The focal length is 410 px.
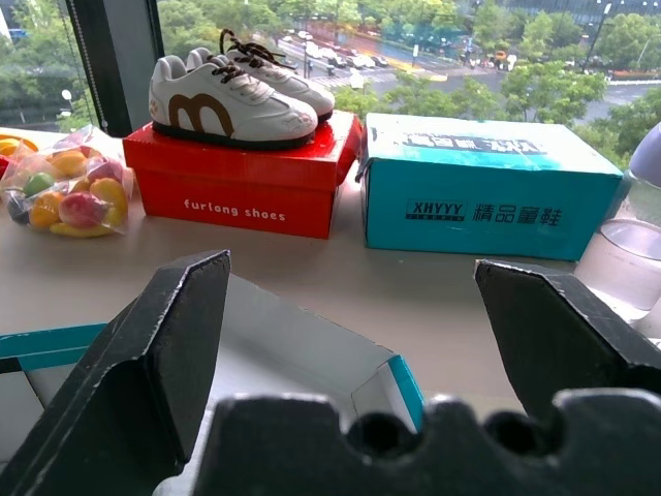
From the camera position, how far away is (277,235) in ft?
1.44

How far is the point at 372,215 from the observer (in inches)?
15.98

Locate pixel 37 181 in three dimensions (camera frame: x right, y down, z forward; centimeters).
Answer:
(-29.9, -6.9, 41.9)

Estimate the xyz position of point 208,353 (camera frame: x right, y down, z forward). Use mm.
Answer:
(-24, 21, 82)

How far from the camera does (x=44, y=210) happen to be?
406mm

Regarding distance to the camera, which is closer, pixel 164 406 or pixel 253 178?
pixel 164 406

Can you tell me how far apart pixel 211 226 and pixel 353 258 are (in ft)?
0.53

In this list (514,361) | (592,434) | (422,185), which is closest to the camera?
(592,434)

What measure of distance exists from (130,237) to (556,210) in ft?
1.41

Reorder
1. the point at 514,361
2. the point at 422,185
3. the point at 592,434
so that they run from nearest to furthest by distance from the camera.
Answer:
1. the point at 592,434
2. the point at 514,361
3. the point at 422,185

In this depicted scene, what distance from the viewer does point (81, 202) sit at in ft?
1.31

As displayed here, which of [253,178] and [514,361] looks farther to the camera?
[253,178]

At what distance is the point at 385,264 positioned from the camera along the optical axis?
0.41 metres

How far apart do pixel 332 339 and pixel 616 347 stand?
19.4 cm

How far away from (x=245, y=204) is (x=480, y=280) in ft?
1.16

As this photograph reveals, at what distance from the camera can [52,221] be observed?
412mm

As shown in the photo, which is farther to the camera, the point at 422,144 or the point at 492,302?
the point at 422,144

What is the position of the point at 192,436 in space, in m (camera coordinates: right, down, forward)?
(-0.023, 0.033, 0.071)

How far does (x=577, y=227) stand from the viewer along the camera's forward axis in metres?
0.40

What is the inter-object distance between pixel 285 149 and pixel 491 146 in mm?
215

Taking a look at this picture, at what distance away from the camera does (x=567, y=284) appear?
0.246 feet

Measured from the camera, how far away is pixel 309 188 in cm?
40.8

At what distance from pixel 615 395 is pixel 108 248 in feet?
1.42
